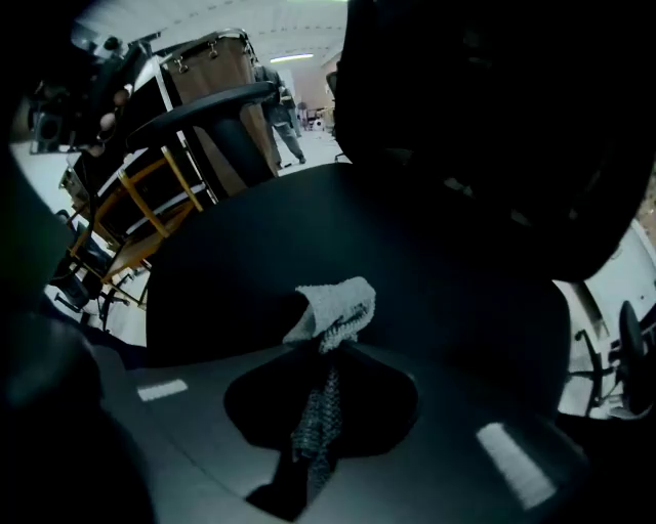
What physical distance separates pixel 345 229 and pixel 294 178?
0.160 m

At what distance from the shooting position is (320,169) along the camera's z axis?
0.281m

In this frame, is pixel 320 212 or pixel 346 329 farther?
pixel 320 212

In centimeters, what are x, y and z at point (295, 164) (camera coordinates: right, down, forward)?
(-50.4, -145.6, 209.0)

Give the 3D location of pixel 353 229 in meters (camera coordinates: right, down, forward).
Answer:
(0.029, -0.038, 0.185)

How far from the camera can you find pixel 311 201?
0.727ft

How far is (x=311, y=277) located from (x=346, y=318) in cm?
6.2

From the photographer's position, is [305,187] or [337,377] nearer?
[337,377]

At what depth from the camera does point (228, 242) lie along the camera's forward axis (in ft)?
0.607

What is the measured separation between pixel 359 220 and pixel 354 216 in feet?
0.035

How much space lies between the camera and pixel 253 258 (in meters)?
0.169

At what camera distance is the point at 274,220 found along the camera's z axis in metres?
0.202

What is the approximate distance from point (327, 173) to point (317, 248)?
181mm

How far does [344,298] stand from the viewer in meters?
0.101

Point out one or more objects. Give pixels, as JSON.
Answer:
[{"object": "dark seat", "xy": [390, 236]}, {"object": "grey-white cloth", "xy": [334, 305]}]

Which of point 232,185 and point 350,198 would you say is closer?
point 350,198

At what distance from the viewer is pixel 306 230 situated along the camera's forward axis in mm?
188

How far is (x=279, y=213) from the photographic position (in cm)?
20.9
